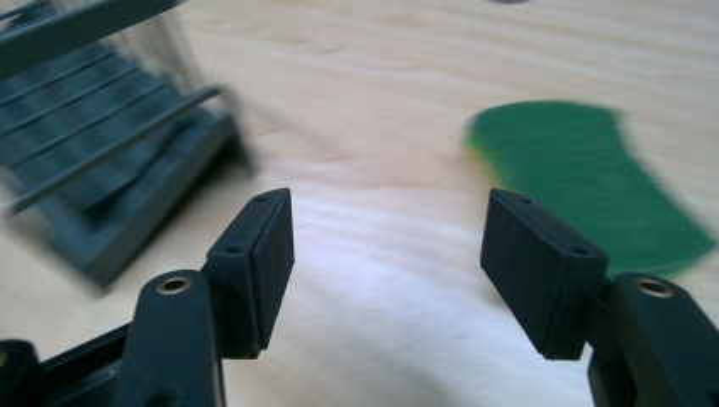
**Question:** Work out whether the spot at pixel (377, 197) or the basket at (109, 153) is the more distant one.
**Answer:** The spot at pixel (377, 197) is deeper.

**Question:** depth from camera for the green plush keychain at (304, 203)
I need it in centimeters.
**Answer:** This photo doesn't show any green plush keychain.

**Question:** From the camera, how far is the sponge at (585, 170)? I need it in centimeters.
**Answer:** The sponge at (585, 170) sits about 16.1 centimeters away.

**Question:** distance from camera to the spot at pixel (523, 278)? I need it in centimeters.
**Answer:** Maybe 8.5 centimeters.

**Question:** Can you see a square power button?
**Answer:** no

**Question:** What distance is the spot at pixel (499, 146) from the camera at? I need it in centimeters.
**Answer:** The camera is 17.5 centimeters from the spot at pixel (499, 146).

